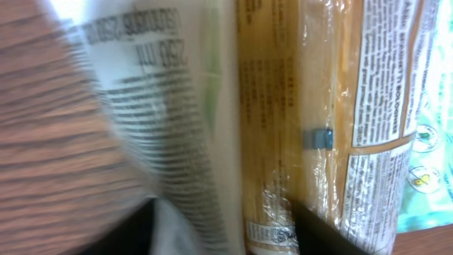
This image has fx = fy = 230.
The mint-green packet at [427, 205]: nearer than 9 centimetres to the end effector's fingertips? Reply YES or NO. Answer: NO
